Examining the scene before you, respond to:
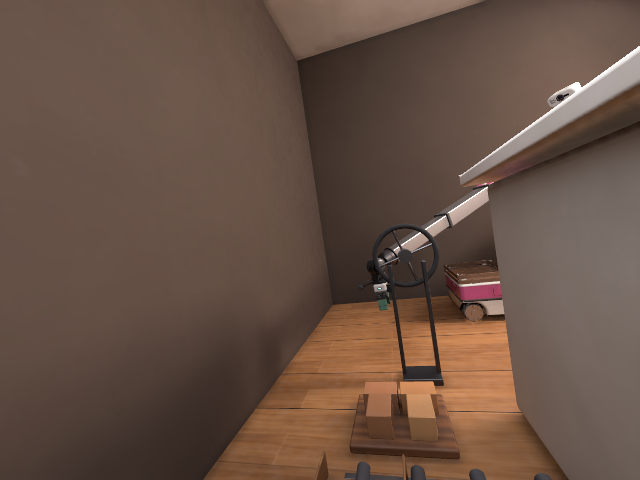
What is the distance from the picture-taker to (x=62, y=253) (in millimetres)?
581

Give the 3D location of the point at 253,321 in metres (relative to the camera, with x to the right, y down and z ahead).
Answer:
(-0.303, 0.371, 1.273)

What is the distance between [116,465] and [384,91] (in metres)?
2.843

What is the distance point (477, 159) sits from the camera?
2.365 metres

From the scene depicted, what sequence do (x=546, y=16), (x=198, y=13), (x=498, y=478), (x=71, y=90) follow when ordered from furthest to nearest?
(x=546, y=16) > (x=198, y=13) > (x=498, y=478) > (x=71, y=90)

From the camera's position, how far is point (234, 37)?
1.482 metres

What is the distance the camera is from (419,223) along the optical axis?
2507mm

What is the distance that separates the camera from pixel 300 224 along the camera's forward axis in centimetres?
212.0

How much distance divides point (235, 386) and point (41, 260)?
780mm

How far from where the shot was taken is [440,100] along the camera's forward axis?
7.917ft

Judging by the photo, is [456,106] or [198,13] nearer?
[198,13]

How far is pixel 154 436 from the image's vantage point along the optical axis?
72.4 centimetres

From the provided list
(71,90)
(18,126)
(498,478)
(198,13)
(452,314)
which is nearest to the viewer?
(18,126)

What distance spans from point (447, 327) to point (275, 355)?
42.78 inches

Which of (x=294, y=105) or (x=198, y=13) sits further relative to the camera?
(x=294, y=105)

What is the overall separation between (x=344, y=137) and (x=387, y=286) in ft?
5.887

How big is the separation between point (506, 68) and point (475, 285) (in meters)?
1.843

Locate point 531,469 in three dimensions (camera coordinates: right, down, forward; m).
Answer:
(0.557, 0.605, 0.737)

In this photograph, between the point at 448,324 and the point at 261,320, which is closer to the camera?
the point at 261,320

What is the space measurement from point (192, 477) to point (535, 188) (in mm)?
1196

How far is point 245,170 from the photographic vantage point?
1.397m

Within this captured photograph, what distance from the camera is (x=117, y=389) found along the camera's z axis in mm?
650

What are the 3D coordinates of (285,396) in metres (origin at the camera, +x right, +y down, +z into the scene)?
(-0.155, 0.701, 1.253)
